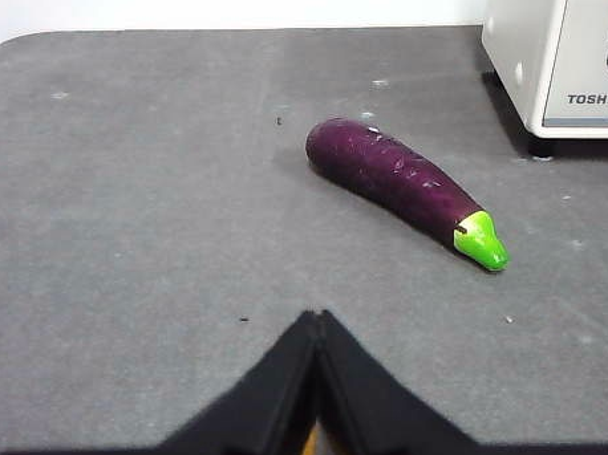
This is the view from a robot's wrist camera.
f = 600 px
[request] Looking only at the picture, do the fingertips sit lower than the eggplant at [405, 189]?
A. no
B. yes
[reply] B
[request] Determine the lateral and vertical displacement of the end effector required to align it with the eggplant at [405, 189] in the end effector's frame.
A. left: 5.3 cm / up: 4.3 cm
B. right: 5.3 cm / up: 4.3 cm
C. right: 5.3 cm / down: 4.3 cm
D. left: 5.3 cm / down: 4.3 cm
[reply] C
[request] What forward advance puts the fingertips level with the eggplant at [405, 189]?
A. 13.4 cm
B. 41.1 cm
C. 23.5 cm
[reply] C
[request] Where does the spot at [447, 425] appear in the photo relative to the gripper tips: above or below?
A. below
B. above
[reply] A
